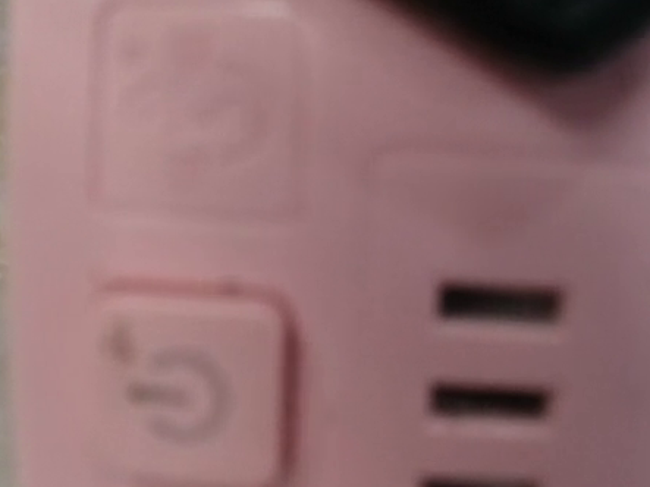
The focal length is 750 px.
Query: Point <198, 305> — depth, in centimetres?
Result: 4.1
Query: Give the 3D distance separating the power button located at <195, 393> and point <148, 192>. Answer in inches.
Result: 0.5
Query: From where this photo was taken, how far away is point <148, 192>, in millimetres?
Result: 42
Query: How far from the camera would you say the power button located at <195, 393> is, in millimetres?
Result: 42
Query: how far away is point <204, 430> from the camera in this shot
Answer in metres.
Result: 0.042
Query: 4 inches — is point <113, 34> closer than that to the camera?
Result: yes
